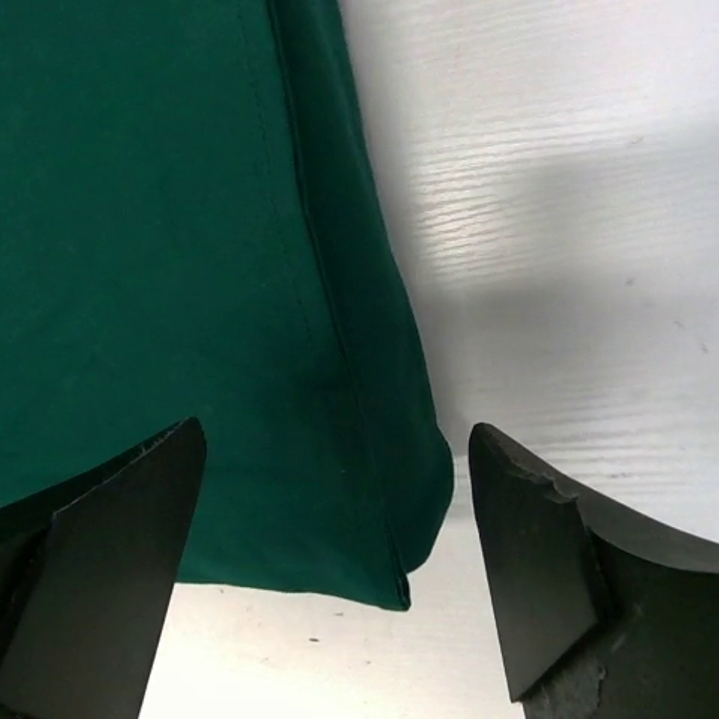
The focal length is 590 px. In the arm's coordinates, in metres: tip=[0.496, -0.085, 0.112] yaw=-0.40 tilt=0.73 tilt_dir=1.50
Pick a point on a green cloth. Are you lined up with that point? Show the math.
Green cloth: pixel (135, 235)
Going straight down, the gripper lands at: (365, 405)
Offset right in the image: about -0.075 m
Offset up in the image: about 0.050 m
Image right, in the arm's axes = (cos(yaw), sin(yaw)) = (cos(-0.40), sin(-0.40)) = (0.921, -0.389)
Image up, in the arm's axes = (-sin(yaw), cos(yaw)) = (0.389, 0.921)
Move = offset right * image right + offset up * image up = -0.075 * (0.921, -0.389) + 0.050 * (0.389, 0.921) = (-0.050, 0.075) m
Goal = tip + move = (0.496, -0.085) + (-0.050, 0.075) = (0.446, -0.010) m
Length of the move = sqrt((-0.050)^2 + 0.075^2) = 0.090 m
Lined up (within 0.02 m)? 0.090 >= 0.02, so no
